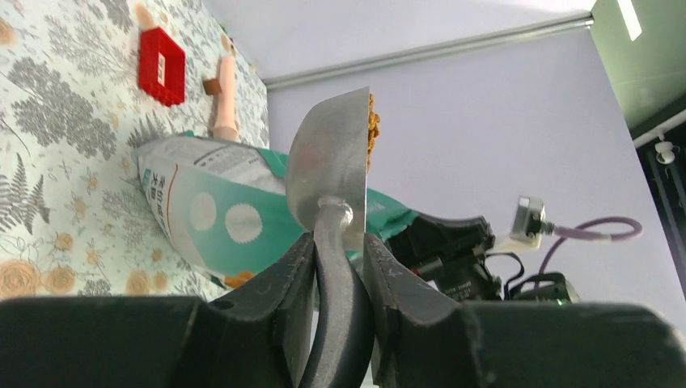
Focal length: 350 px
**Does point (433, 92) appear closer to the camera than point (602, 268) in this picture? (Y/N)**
N.

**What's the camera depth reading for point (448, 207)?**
That's 92.5 centimetres.

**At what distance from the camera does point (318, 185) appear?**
15.4 centimetres, roughly.

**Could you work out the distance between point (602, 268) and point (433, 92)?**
It comes to 61.9 centimetres.

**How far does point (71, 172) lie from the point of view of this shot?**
Around 38.0 centimetres.

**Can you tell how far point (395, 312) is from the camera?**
Estimated at 6.9 centimetres.

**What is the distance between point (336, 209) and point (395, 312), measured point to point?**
Roughly 8.2 centimetres in a straight line.

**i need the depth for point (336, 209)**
Roughly 14.8 centimetres from the viewpoint.

